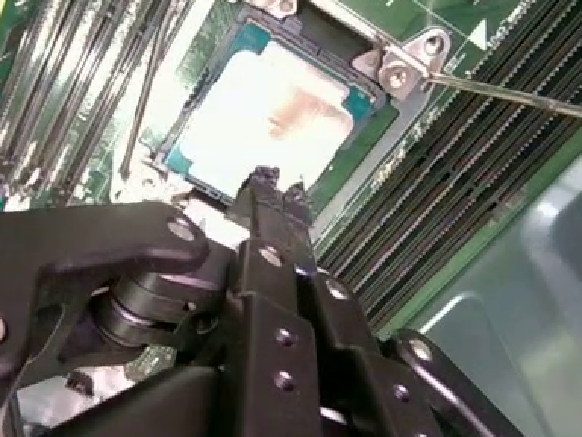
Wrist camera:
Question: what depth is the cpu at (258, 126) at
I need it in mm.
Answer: Approx. 185 mm.

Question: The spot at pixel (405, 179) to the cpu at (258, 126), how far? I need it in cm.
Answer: Approx. 5.3 cm.

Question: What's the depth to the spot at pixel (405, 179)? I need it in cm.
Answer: Approx. 20.5 cm.

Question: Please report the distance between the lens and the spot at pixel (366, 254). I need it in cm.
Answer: Approx. 21.7 cm.

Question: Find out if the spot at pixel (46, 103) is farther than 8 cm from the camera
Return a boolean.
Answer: True

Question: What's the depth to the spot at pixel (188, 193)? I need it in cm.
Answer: Approx. 19.9 cm.

